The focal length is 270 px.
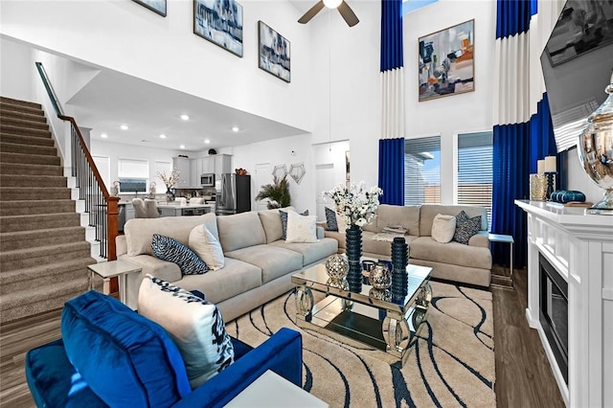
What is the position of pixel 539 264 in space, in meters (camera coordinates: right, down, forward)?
(1.91, 0.50, 2.24)

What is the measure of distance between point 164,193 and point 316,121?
5735 millimetres

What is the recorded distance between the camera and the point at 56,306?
2.77 m

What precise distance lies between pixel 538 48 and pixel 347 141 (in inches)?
137

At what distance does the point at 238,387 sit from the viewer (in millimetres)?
870

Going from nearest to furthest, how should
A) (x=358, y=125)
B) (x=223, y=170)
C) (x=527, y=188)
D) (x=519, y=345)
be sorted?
(x=519, y=345)
(x=527, y=188)
(x=358, y=125)
(x=223, y=170)

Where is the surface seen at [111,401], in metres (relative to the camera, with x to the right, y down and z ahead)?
(-0.55, 0.56, 0.77)

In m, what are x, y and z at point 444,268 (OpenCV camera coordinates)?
(1.75, 0.82, 3.46)

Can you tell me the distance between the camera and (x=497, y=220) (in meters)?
4.34

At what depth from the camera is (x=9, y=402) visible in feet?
4.97

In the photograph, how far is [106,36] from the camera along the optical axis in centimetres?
311

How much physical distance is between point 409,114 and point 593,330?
15.6 feet

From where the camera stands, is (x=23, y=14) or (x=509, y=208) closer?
(x=23, y=14)

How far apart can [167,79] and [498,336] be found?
15.1 ft

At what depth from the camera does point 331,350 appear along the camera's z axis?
2.00 meters

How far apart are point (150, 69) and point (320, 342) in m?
3.75

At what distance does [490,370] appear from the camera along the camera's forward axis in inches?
69.6

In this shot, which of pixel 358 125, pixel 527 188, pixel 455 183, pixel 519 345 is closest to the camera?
pixel 519 345

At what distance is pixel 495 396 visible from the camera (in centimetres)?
155

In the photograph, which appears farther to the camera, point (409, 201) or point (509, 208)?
point (409, 201)

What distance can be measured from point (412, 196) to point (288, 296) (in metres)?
3.49

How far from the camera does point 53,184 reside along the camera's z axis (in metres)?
4.11

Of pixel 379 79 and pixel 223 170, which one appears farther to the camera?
pixel 223 170
